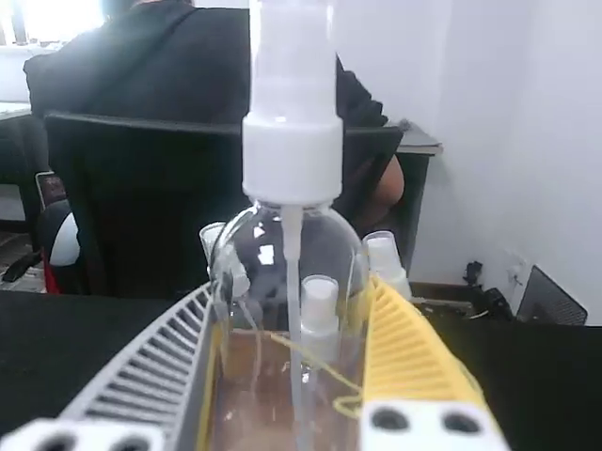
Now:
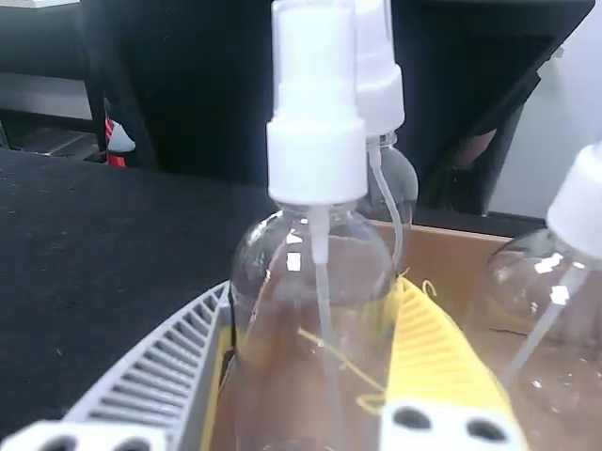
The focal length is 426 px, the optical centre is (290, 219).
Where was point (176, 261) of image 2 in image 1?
hidden
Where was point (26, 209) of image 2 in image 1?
[0, 360]
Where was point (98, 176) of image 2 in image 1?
[54, 325]
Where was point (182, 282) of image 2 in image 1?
hidden
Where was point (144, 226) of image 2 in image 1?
[94, 366]
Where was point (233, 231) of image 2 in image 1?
hidden
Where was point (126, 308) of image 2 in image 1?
hidden
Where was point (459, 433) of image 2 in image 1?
on the gripper
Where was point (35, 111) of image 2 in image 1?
out of view
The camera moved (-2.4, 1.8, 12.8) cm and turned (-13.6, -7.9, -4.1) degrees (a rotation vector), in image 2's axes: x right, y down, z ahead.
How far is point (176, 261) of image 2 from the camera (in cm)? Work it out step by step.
Match in image 1: hidden, so can't triangulate
Depth by eye: about 24.8 cm
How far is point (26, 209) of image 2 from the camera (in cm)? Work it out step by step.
Match in image 1: (0, 360)
Lens distortion: small
With the camera's turn undone = (0, 360) rotated by (13.6, 7.9, 4.1) degrees = (84, 231)
Shift in x = 84 - 26 = 58 px
Pixels from centre = 84 - 290 = -206 px
Depth = (focal length * move right - pixels from centre * move ahead) / shift = (426 * (-2.4) - (-206) * 12.8) / 58 = (-1022.4 - (-2636.8)) / 58 = 1614.4 / 58 = 27.8 cm
